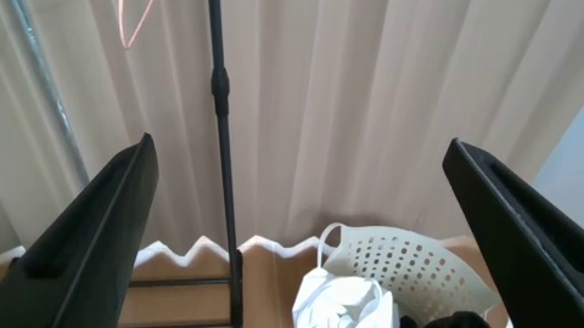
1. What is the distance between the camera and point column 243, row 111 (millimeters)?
1056mm
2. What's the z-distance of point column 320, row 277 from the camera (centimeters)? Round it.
95cm
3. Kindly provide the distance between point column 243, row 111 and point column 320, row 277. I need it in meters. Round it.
0.47m
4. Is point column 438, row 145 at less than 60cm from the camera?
No
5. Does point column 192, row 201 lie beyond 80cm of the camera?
Yes
